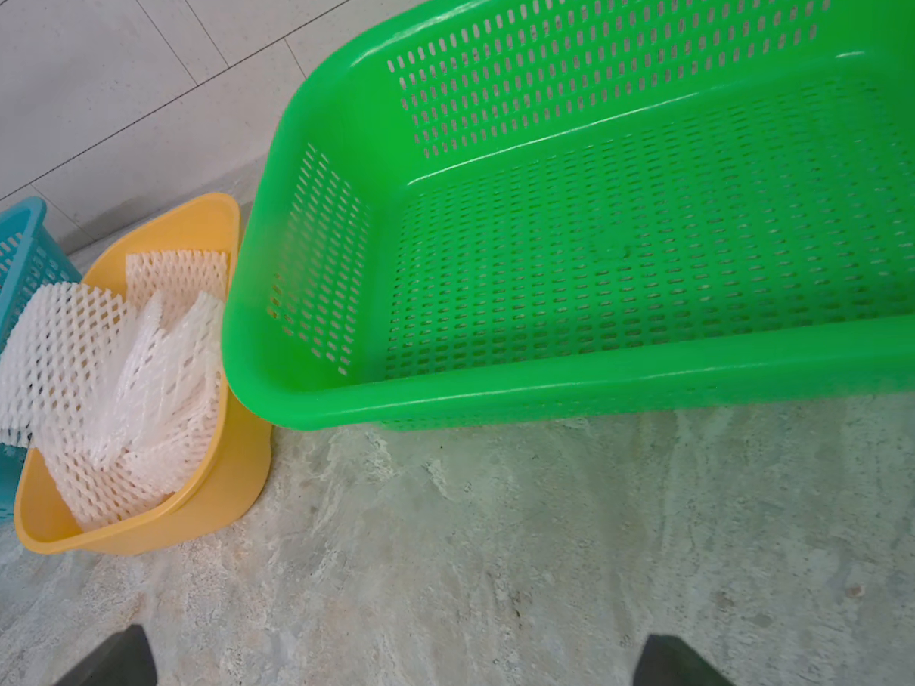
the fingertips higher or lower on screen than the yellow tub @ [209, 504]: Lower.
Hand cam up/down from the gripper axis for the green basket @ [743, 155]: Up.
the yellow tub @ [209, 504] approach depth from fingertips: 6.5 in.
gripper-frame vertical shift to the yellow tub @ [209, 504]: 4.3 in down.
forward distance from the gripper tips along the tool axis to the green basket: 9.7 in.
